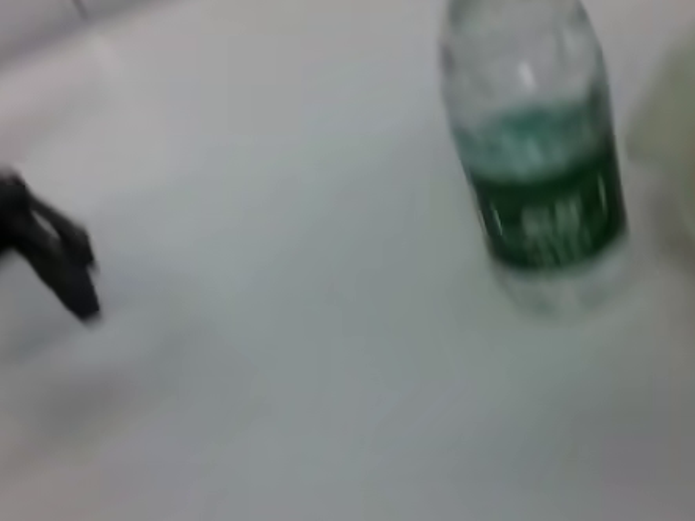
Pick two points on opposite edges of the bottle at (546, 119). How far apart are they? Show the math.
Actual span ~ 5.7 cm
Opposite edges: (452, 132), (611, 111)
Apparent span = sqrt((611 - 452)**2 + (132 - 111)**2) = 160 px
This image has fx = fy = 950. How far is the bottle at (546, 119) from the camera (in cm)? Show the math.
Distance = focal length * actual span / apparent span = 950 * 5.7 / 160 = 33.8 cm
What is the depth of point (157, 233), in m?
0.53
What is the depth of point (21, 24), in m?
0.76
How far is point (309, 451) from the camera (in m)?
0.39
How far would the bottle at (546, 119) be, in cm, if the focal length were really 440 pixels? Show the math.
Distance = focal length * actual span / apparent span = 440 * 5.7 / 160 = 15.7 cm
